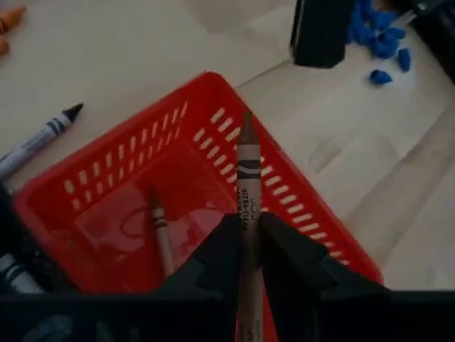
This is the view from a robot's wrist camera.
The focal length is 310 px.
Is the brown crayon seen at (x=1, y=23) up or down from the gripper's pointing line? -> up
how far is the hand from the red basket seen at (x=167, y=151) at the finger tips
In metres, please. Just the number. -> 0.108
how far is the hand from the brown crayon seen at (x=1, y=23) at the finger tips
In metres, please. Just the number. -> 0.188
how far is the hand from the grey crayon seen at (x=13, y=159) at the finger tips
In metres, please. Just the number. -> 0.136
